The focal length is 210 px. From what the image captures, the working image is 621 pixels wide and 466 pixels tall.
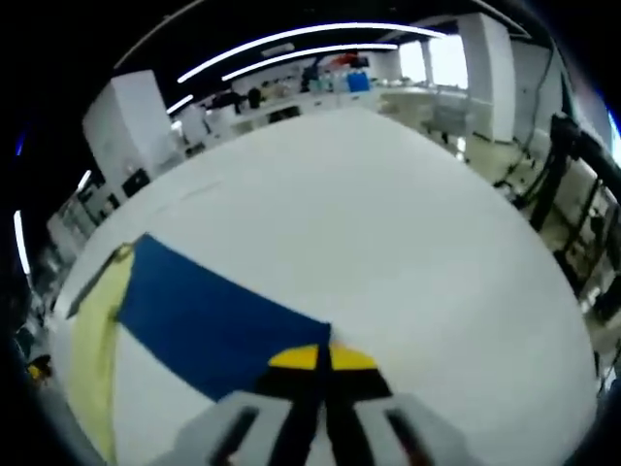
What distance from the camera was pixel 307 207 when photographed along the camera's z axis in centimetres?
24.2

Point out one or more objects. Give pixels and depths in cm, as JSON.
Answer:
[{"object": "blue sleeve", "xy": [213, 325], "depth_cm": 14.4}]

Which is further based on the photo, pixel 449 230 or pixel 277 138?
pixel 277 138

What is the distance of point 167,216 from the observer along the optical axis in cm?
36.5

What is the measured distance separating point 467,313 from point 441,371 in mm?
47

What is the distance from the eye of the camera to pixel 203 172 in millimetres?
532

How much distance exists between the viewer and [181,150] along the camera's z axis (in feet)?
6.282

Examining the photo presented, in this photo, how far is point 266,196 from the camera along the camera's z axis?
288 millimetres

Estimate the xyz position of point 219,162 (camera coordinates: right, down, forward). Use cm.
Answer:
(-32.0, -28.3, 55.0)

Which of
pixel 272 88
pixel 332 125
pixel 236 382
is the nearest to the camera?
pixel 236 382

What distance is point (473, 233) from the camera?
15.9cm

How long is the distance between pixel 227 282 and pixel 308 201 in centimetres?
13.8

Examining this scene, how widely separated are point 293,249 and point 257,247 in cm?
4.3

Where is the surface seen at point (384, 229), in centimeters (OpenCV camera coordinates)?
(6.2, -2.1, 18.8)

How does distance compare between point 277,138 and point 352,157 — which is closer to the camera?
point 352,157

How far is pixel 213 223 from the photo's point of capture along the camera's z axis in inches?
10.77

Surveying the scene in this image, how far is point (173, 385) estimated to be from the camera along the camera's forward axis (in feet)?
0.373

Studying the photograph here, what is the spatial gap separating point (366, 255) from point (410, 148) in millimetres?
278
